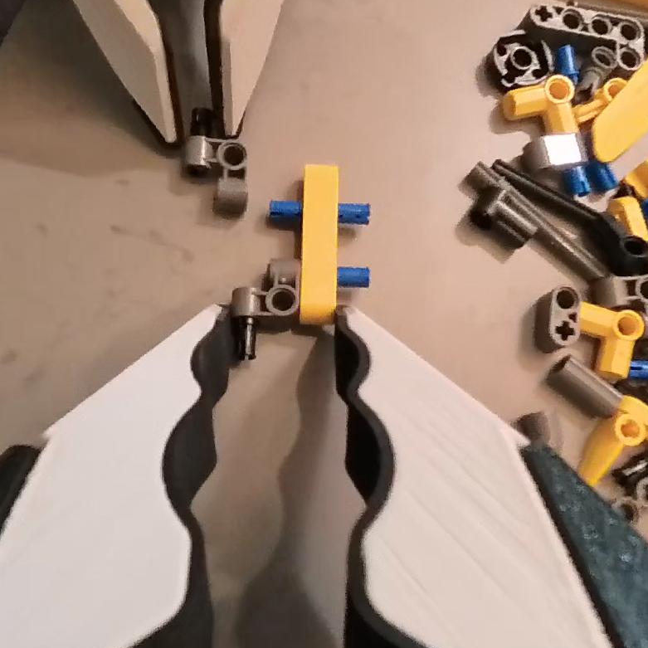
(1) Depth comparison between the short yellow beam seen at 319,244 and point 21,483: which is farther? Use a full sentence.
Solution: For the short yellow beam seen at 319,244 versus point 21,483, the deeper object is the short yellow beam seen at 319,244.
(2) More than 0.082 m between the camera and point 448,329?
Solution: yes
